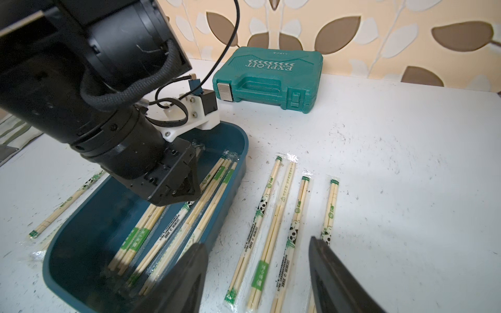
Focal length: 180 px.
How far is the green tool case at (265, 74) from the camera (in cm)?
43.9
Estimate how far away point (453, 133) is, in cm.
33.3
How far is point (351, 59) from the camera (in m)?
0.48
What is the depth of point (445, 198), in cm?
25.7
